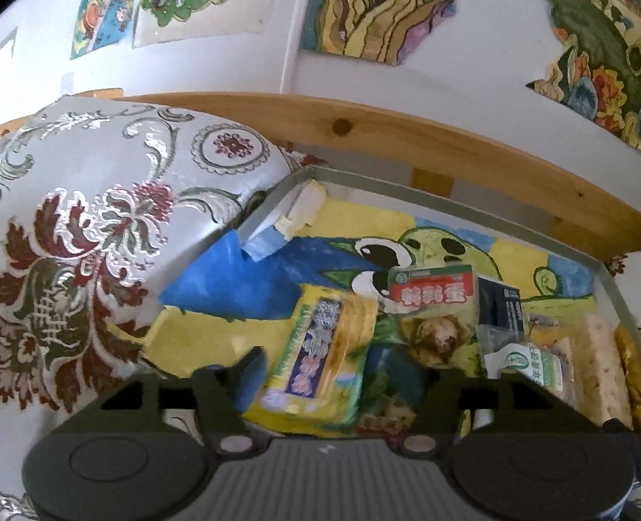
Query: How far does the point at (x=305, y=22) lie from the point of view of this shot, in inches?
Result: It's 12.7 inches away.
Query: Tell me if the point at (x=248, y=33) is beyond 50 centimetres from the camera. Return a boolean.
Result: false
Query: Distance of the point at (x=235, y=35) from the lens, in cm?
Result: Maybe 34.9 centimetres.
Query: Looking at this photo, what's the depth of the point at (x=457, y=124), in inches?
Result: I'd estimate 13.4 inches.
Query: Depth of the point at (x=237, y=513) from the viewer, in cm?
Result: About 3.7 centimetres from the camera.
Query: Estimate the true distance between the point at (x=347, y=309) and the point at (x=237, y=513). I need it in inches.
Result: Straight line: 6.5 inches.
